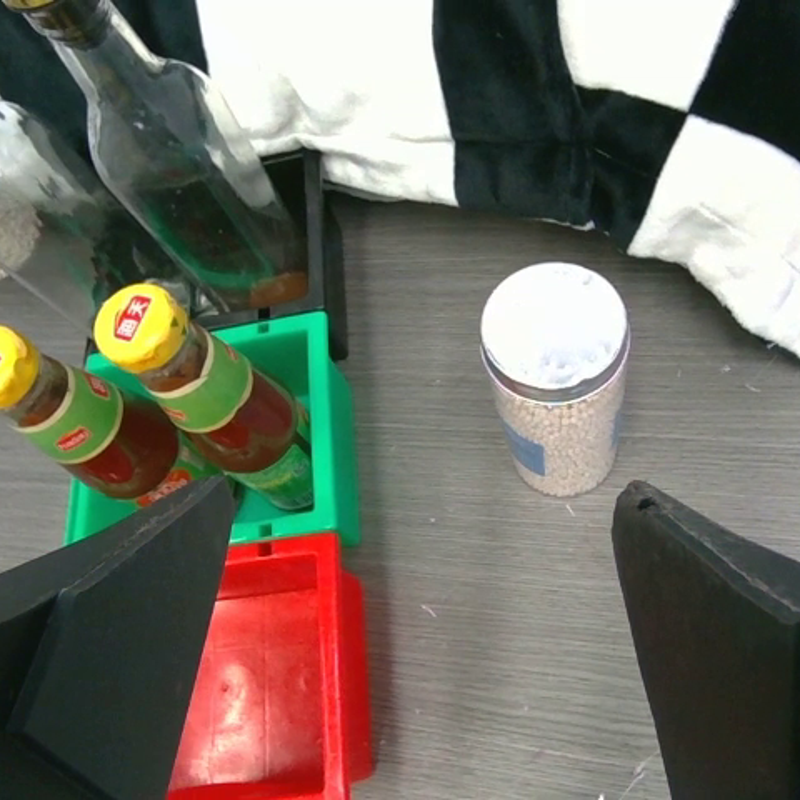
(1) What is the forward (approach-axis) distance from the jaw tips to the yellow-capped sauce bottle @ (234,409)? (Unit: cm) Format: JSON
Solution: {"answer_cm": 11.8}
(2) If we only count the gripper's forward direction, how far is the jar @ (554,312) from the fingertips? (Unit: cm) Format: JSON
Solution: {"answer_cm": 12.7}
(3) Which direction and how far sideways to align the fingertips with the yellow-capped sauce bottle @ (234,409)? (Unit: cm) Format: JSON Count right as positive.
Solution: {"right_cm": -8.1}
